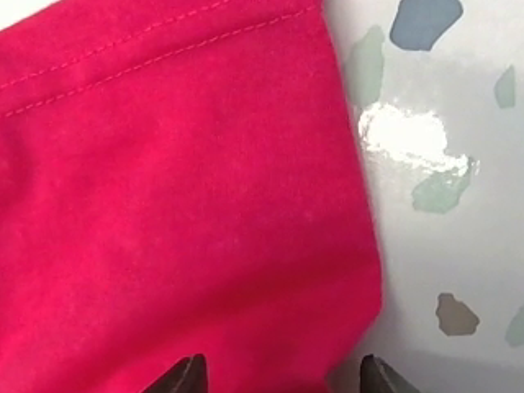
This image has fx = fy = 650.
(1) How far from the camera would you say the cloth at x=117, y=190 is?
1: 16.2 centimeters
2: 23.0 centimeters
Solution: 1: 16.2 centimeters
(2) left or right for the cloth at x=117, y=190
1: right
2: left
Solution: 2: left
